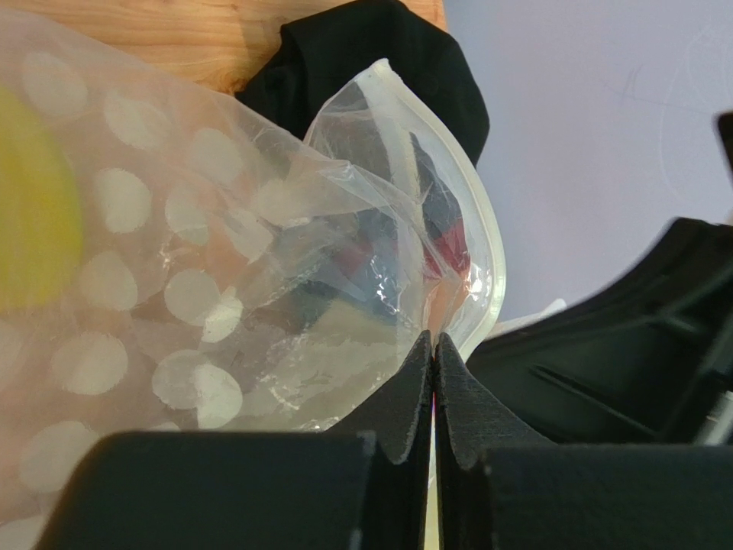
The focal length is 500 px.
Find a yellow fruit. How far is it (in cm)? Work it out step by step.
Location: (11, 201)
Edges: (11, 92), (11, 309)
Apparent size = 309 - 92 = 217 px
True size ~ 9.9 cm
Depth = focal length * true size / apparent size = 500 * 9.9 / 217 = 22.8 cm
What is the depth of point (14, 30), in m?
0.226
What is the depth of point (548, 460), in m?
0.033
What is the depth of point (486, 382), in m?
0.179
